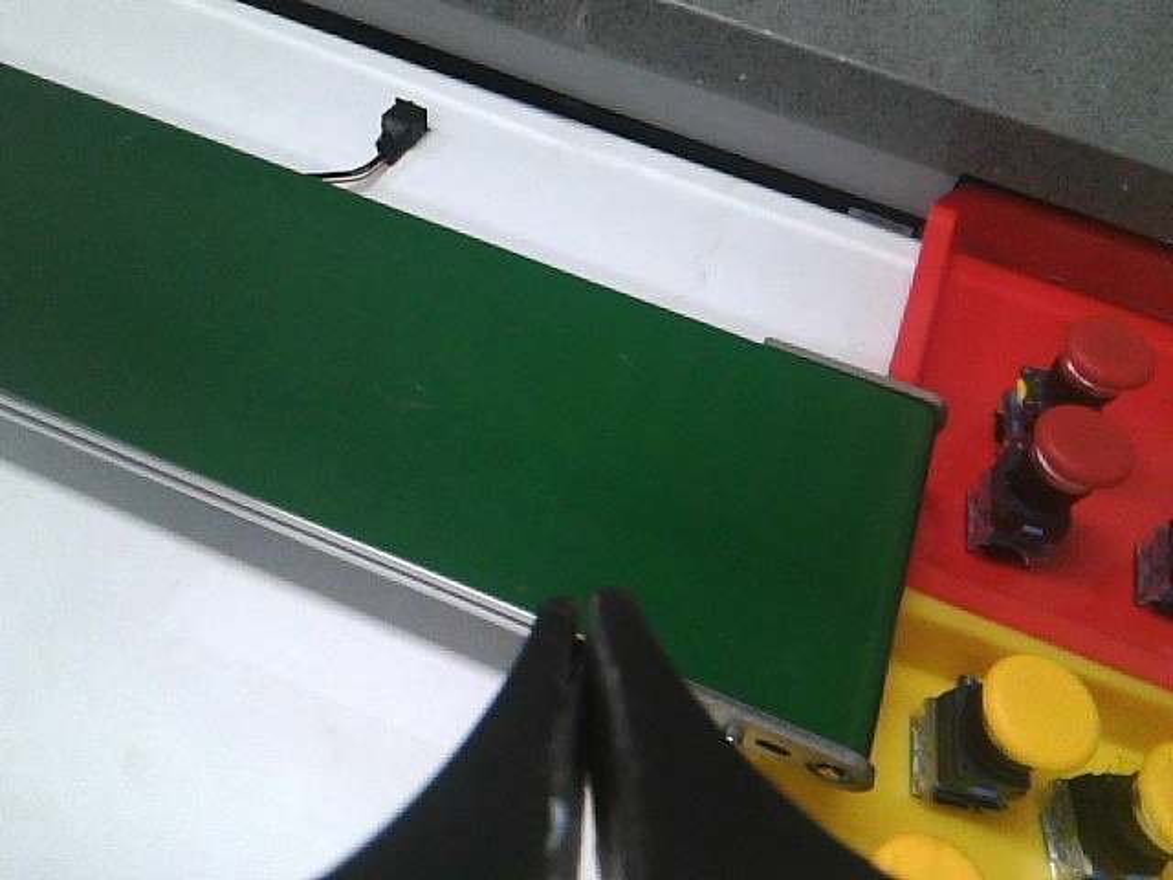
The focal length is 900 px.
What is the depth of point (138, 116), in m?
0.419
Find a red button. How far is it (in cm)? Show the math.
Pixel: (1085, 453)
Opposite edges: (1034, 459), (1127, 435)
Size in pixels = √((1127 − 1034)² + (459 − 435)²) = 96 px
Physical size ≈ 3.8 cm
Distance = focal length × physical size / size in pixels = 900 × 3.8 / 96 = 35.6 cm
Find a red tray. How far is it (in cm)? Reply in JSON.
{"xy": [1012, 266], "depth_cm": 50.4}
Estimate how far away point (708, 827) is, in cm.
6.7
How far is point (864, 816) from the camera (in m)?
0.346
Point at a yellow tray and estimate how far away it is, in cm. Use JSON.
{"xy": [946, 642], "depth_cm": 36.6}
